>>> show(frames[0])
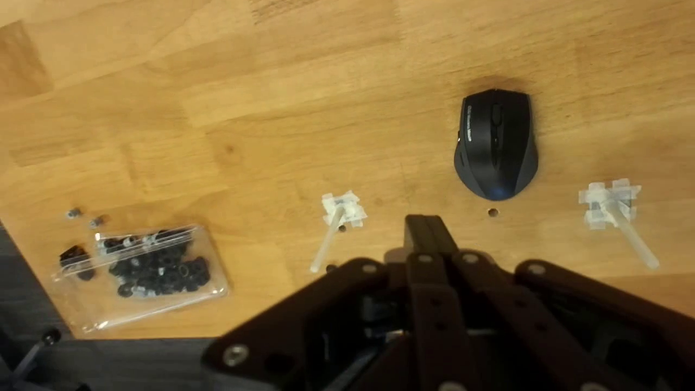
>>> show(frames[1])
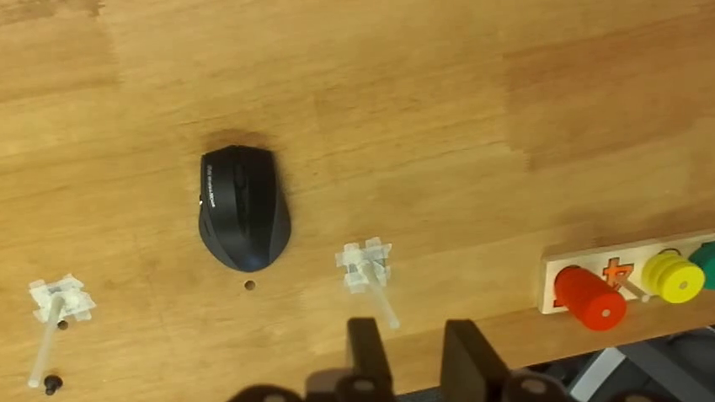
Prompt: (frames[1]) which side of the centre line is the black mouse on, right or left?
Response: left

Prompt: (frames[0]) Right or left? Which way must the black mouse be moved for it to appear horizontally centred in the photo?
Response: left

